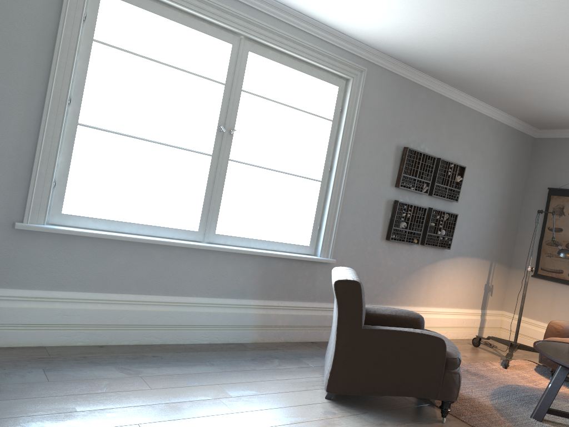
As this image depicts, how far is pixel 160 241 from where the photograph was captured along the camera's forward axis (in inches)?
139

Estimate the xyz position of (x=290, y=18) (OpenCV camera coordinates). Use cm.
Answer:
(5, -156, 401)

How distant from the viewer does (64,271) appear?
3.25 meters

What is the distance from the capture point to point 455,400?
123 inches

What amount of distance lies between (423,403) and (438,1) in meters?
2.77

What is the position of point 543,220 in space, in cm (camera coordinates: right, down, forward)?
(323, 13, 615)

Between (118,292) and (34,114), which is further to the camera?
(118,292)

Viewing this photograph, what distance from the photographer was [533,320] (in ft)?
20.0

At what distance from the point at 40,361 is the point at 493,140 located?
5226 mm

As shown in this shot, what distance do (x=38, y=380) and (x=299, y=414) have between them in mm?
1461

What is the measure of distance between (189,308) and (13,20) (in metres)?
2.24

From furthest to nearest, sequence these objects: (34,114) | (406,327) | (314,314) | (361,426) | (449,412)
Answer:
(314,314) → (406,327) → (449,412) → (34,114) → (361,426)

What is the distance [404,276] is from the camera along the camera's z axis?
523 centimetres

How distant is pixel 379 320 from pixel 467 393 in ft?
2.87

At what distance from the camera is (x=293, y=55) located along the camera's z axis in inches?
162

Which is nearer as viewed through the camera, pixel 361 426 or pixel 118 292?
pixel 361 426

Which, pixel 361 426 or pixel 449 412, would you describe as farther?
pixel 449 412

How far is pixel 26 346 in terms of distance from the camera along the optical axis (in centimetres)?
313

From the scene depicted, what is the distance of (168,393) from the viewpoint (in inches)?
111

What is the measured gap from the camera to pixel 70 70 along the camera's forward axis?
312 centimetres

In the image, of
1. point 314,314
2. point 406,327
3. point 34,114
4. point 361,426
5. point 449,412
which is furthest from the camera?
point 314,314

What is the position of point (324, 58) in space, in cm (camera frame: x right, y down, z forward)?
(35, -131, 427)

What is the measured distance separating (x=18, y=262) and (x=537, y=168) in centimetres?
597
